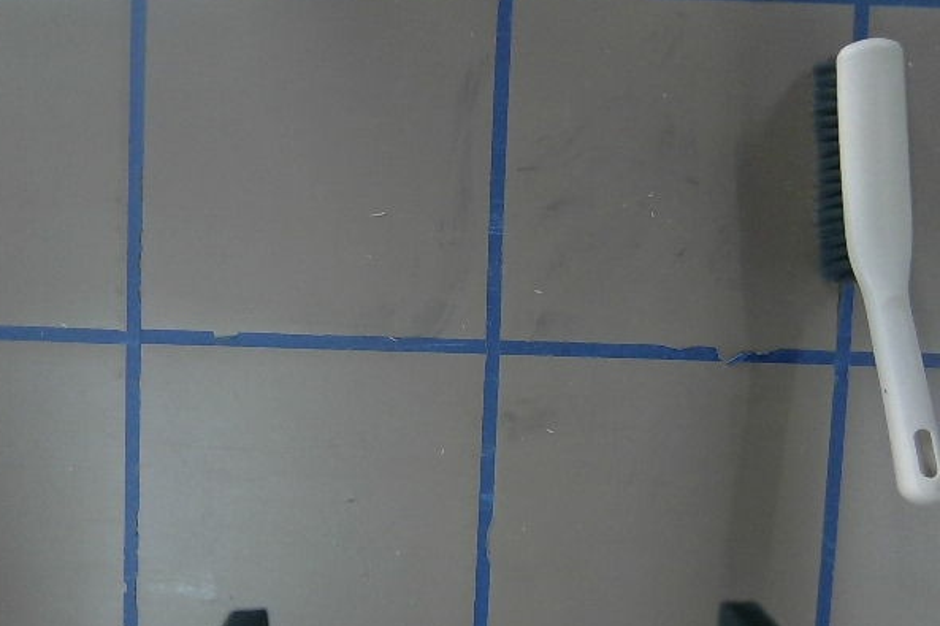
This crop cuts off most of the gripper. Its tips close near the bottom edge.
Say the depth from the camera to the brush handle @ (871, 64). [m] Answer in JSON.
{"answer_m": 0.433}
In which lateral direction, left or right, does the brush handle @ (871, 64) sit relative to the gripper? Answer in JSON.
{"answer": "right"}
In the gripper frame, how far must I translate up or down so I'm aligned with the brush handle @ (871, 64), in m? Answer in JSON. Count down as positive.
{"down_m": -0.203}
